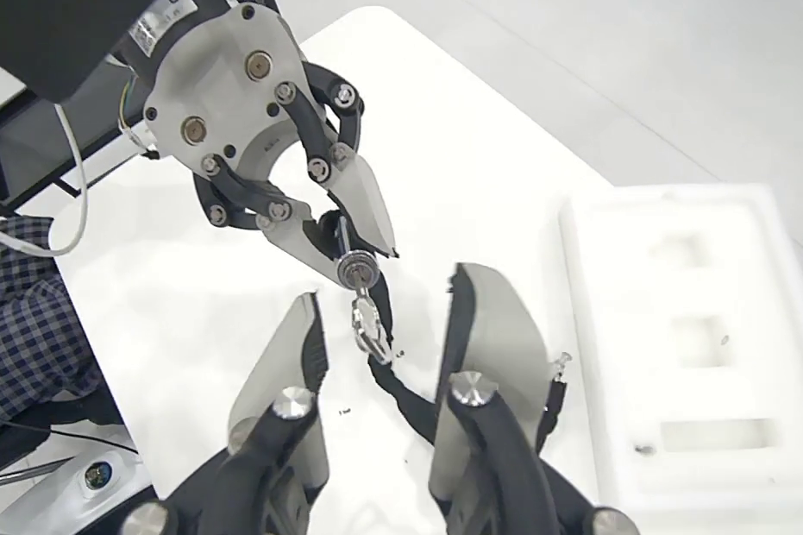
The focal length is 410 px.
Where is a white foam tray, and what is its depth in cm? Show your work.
Location: (704, 356)
Endpoints: (684, 186), (730, 507)
Size in the image = √((730 - 684)² + (507 - 186)²) = 324 px
True size ≈ 30.4 cm
Distance from the camera = focal length × true size / size in the image = 410 × 30.4 / 324 = 38.5 cm
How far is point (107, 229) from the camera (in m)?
0.555
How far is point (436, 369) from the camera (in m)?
0.429
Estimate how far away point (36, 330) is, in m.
0.608
